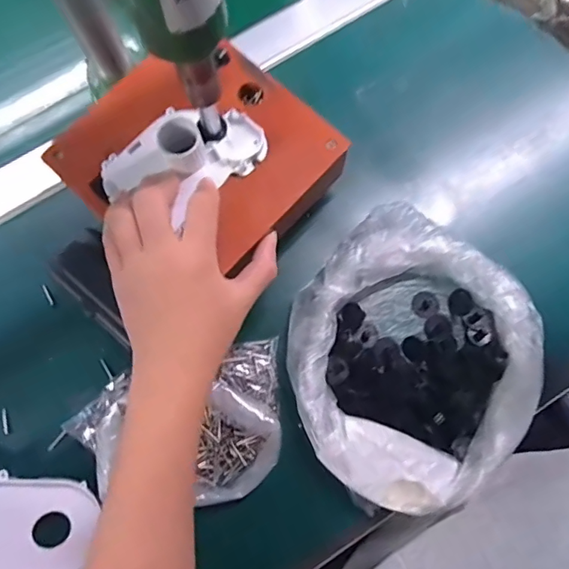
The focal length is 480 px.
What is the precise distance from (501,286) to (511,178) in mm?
102

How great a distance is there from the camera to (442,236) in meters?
0.352

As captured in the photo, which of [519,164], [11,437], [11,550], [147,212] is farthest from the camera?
[519,164]

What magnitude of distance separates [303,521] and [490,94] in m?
0.362

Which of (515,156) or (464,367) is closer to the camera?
(464,367)

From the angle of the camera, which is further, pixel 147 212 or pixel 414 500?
pixel 414 500

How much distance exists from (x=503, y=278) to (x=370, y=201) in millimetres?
119

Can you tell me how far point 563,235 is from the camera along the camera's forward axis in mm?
386

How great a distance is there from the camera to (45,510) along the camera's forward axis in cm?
32.0

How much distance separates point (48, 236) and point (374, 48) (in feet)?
1.103

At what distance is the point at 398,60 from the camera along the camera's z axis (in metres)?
0.413

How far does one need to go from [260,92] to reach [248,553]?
1.047 ft

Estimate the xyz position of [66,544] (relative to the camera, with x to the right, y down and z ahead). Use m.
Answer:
(-0.146, 0.174, 0.321)

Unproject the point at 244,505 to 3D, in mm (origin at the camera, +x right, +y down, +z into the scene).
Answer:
(-28, 156, 338)

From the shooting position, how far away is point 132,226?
28.0 centimetres

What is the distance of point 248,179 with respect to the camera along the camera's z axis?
12.57 inches

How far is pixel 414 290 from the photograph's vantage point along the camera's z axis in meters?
0.374

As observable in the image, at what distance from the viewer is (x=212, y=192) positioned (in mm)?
308

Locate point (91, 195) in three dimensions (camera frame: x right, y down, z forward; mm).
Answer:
(-128, -59, 319)

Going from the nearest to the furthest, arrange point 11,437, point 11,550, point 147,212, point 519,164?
point 147,212, point 11,550, point 11,437, point 519,164

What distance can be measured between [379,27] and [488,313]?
0.859 ft

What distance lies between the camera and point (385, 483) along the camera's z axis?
1.025 feet
